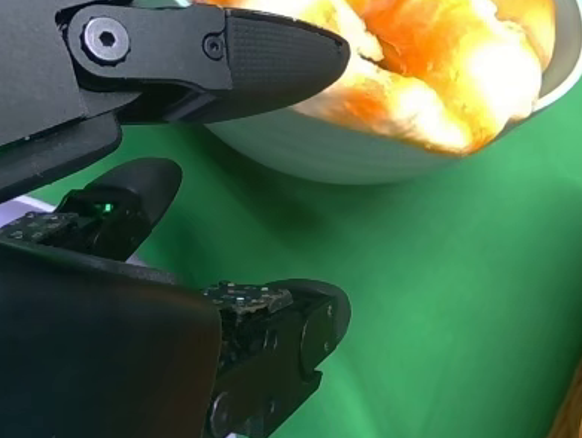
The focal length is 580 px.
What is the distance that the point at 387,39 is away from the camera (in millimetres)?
184

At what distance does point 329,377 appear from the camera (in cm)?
22.8

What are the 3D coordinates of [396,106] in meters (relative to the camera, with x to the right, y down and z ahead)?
(0.027, -0.029, 0.150)

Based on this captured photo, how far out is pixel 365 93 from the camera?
14.5 cm

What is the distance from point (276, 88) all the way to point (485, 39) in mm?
78

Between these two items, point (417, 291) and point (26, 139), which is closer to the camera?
point (26, 139)

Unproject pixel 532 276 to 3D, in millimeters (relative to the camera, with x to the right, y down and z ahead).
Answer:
(117, 27, 298)

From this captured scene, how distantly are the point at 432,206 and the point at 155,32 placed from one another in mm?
217

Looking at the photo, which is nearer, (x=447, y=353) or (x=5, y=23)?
(x=5, y=23)

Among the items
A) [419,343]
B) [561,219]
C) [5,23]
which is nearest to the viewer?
[5,23]

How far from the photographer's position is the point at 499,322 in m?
0.28

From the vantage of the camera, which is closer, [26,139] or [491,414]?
[26,139]

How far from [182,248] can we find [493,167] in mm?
187

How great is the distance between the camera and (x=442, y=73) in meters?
0.17

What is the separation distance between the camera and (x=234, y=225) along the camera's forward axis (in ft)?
0.84

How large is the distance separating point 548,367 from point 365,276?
0.295 feet

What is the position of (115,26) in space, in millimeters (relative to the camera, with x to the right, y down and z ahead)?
(-33, -36, 104)

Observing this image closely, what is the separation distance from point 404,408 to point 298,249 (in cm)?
7.6

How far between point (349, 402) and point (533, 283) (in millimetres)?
125

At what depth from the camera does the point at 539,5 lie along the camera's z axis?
23.3 centimetres

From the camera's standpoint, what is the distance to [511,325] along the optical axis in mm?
278

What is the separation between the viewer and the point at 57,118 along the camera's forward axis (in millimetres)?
100

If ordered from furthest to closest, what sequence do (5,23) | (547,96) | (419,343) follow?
(419,343) → (547,96) → (5,23)
